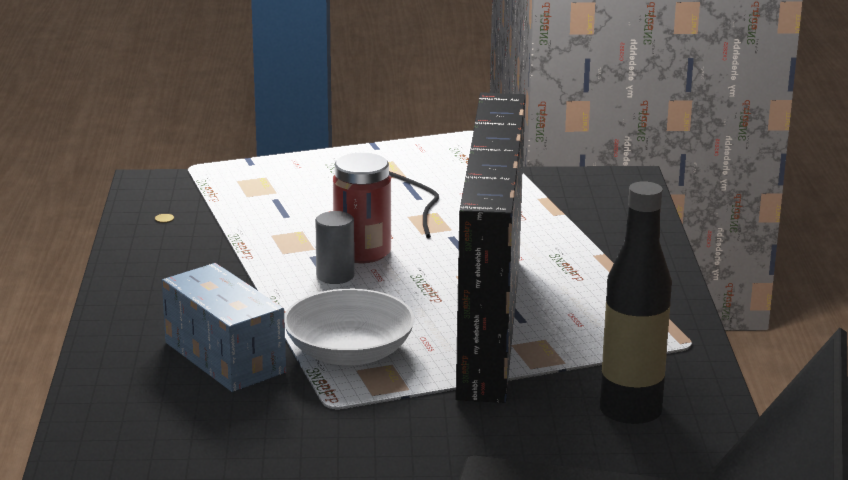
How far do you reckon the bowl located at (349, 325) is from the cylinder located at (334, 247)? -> 0.11 m
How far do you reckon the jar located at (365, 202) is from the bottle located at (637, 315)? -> 0.42 m
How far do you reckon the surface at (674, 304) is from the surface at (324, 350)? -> 0.41 m
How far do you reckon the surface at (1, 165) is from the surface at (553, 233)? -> 2.12 m
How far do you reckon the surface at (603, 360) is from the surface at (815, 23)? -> 3.32 m
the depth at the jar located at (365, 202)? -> 1.95 m
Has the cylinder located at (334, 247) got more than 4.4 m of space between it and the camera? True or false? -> false
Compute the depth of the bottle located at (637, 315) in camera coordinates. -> 1.64 m
